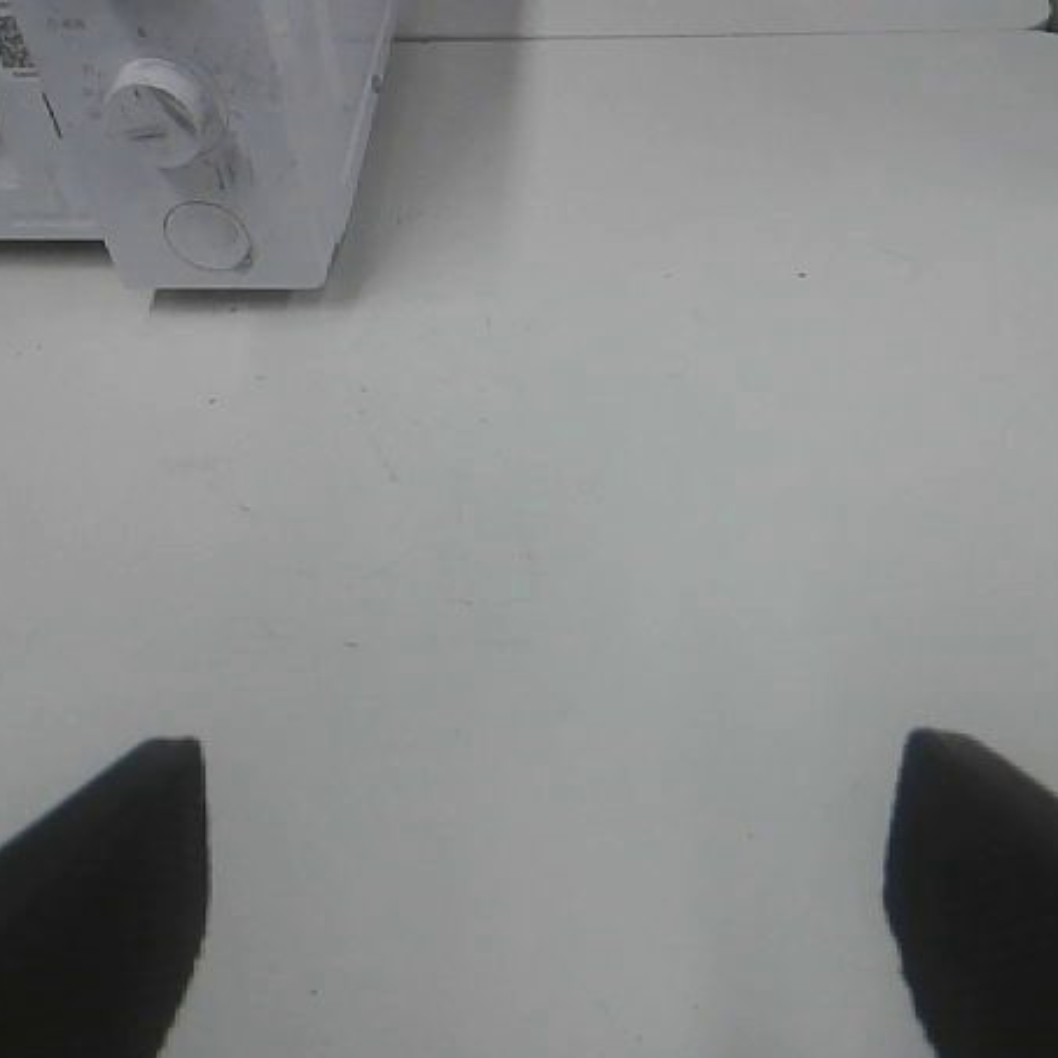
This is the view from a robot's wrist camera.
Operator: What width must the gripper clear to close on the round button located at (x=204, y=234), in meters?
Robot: 0.036 m.
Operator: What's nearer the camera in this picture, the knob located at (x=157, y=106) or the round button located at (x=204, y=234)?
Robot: The knob.
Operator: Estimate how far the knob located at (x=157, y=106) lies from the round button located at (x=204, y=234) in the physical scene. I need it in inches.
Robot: 2.9 in.
